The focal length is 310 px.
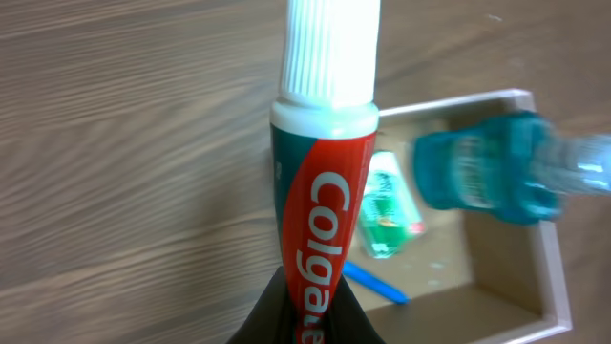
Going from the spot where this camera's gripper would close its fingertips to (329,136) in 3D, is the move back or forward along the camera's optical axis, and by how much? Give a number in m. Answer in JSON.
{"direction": "back", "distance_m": 0.041}

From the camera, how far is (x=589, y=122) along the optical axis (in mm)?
366

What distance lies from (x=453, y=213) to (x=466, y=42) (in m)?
0.190

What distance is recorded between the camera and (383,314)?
1.021 feet

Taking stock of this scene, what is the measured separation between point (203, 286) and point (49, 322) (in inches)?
5.22

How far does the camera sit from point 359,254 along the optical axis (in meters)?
0.315

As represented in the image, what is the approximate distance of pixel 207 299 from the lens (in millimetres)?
291

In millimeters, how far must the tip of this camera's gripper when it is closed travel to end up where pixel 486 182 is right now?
189

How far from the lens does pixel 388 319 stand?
0.987 ft

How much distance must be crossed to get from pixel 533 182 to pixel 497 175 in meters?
0.023

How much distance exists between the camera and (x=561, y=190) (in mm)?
181

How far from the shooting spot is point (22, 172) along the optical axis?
0.879 feet

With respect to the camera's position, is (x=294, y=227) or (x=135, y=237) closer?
(x=294, y=227)

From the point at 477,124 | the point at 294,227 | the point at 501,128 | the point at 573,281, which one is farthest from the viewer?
the point at 573,281

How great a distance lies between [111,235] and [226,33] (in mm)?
217

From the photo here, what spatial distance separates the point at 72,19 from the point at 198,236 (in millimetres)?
227

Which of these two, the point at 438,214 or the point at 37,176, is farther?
the point at 438,214

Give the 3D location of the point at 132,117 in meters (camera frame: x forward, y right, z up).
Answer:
(0.284, -0.161, 0.052)

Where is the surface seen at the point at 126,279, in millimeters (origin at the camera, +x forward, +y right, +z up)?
(279, -164, -97)

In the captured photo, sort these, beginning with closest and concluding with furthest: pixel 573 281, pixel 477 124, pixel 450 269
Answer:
pixel 477 124
pixel 450 269
pixel 573 281

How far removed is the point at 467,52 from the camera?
0.342 meters

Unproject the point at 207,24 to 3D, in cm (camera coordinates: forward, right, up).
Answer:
(29.7, -9.5, 14.3)

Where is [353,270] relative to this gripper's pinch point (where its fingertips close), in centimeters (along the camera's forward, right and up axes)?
(21.5, 4.8, -6.4)

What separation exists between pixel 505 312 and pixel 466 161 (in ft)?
0.471

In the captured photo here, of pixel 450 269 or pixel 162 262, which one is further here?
pixel 450 269

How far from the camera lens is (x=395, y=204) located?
29.1 cm

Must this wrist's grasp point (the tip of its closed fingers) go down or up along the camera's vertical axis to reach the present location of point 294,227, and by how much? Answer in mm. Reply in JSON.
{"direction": "up", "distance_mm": 23}
